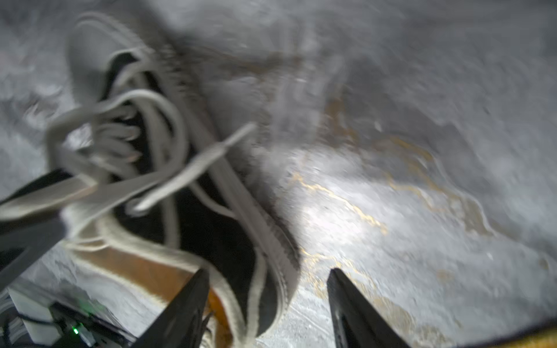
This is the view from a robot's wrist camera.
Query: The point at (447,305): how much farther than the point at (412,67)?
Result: 0.028 m
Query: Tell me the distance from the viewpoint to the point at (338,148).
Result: 0.132 m
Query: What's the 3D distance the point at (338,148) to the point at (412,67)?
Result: 0.057 m
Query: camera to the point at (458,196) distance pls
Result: 0.118 m
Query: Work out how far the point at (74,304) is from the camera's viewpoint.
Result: 0.344 m
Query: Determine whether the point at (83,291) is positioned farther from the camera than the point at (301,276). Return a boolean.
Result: true
